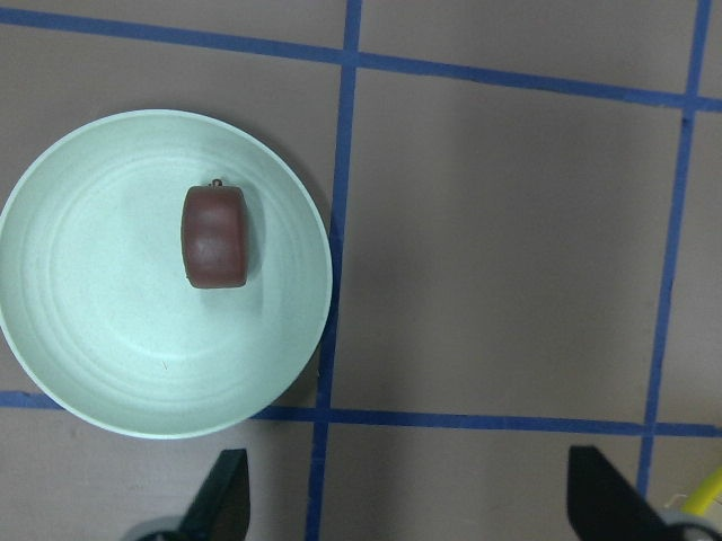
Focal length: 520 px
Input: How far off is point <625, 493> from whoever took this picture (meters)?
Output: 0.119 m
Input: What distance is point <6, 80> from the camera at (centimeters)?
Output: 32.5 cm
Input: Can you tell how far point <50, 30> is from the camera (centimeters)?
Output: 32.6 cm
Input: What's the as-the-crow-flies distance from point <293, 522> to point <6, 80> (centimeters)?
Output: 34.6 cm
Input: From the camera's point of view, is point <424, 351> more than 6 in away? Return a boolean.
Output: true
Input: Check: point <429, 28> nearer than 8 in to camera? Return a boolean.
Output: false
